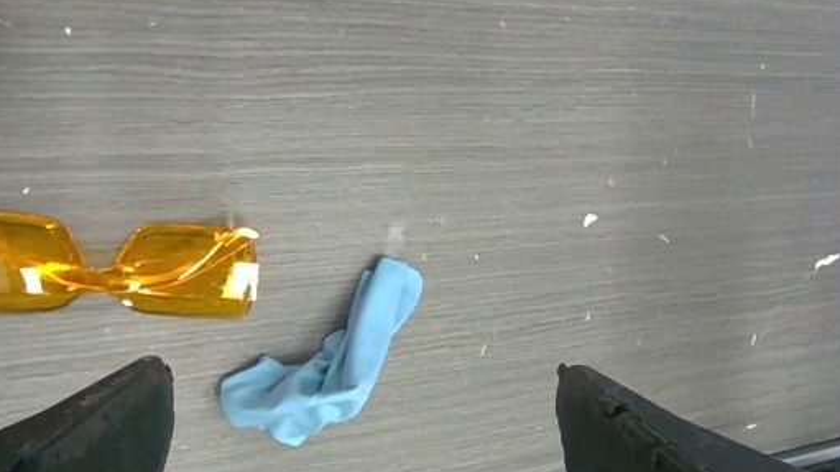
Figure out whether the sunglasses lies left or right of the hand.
left
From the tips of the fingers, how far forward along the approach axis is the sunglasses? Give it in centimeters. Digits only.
12.5
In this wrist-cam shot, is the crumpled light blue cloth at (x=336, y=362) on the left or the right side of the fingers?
left
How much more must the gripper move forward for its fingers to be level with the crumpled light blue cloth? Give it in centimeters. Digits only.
12.5
